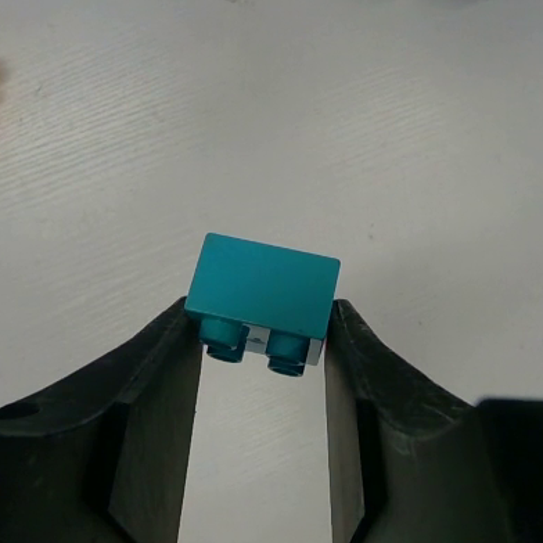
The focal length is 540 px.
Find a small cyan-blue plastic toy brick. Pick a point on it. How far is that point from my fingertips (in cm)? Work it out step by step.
Where the fingertips would meet: at (258, 311), depth: about 14.9 cm
Small cyan-blue plastic toy brick: at (251, 286), depth: about 11.9 cm
Ahead = object depth - fingertip depth = 11.9 - 14.9 = -3.0 cm
Right of the fingertips: about 0.0 cm
Down from the fingertips: about -0.9 cm
Straight-line distance = sqrt(ahead^2 + right^2 + down^2) = sqrt((-3.0)^2 + 0.0^2 + (-0.9)^2) = 3.1 cm
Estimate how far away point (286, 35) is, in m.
0.342
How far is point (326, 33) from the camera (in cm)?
34.5
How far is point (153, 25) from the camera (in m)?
0.332
